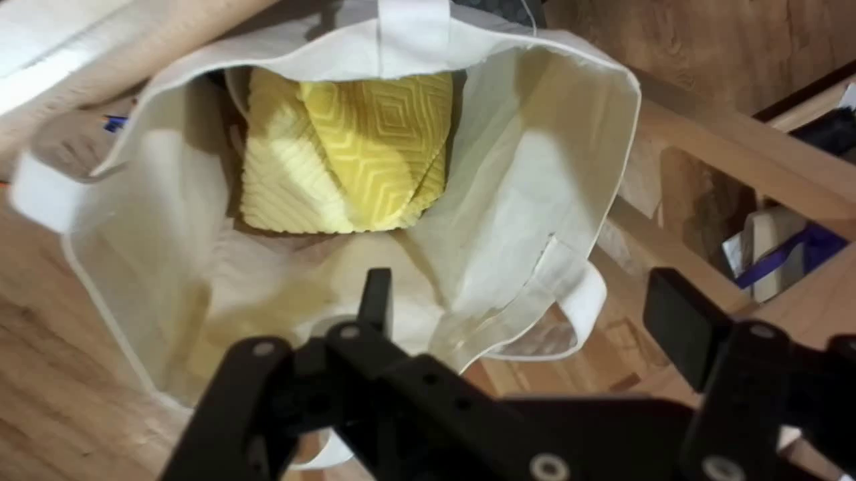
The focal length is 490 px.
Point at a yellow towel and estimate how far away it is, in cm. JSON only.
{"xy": [346, 137], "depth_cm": 37.7}
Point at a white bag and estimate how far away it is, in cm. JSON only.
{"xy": [194, 284], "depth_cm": 34.5}
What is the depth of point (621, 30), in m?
1.047
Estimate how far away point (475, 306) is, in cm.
35.8
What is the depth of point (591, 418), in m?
0.090
